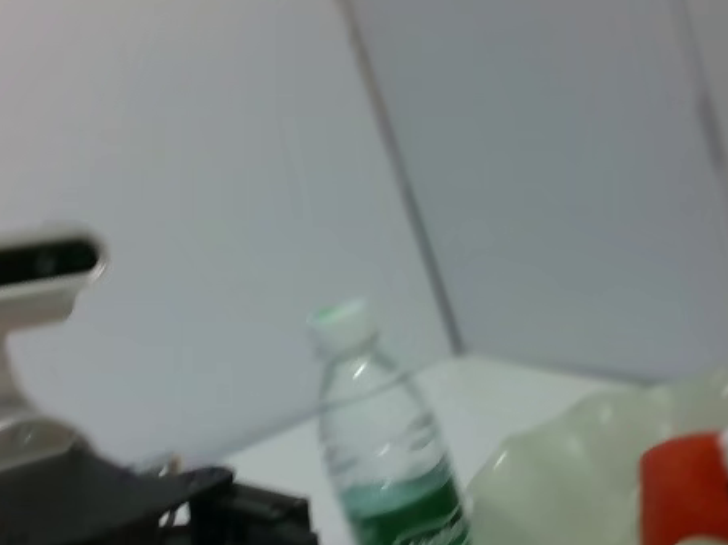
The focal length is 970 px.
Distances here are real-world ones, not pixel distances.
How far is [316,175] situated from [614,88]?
351mm

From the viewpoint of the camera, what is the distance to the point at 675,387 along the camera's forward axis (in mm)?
578

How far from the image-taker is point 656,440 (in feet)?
1.848

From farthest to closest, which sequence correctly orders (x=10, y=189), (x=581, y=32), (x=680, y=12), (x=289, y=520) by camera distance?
(x=10, y=189), (x=581, y=32), (x=680, y=12), (x=289, y=520)

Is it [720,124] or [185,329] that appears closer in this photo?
[720,124]

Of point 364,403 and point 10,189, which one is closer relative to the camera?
point 364,403

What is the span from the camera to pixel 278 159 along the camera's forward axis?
3.023 feet

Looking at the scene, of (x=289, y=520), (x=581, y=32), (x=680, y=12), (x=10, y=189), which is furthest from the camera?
(x=10, y=189)

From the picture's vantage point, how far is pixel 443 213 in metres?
0.923

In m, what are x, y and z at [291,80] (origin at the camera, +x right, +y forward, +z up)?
(-0.069, 0.924, 0.181)

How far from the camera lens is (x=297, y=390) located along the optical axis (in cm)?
93.5

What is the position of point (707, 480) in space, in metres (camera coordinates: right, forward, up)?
(0.153, 0.430, -0.093)

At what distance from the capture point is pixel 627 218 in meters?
0.695

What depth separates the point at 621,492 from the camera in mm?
547

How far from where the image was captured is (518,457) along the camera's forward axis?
0.546 metres

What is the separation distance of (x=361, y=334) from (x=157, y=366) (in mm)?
473

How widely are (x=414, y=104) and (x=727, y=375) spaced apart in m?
0.428

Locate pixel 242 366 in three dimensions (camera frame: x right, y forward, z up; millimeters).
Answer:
(-114, 916, -89)

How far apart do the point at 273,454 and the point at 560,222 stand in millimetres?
325

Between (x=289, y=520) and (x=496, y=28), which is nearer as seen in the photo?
(x=289, y=520)

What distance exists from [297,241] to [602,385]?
0.323 m

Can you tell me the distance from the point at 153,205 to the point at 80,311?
4.45 inches

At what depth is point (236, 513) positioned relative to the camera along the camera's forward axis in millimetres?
369
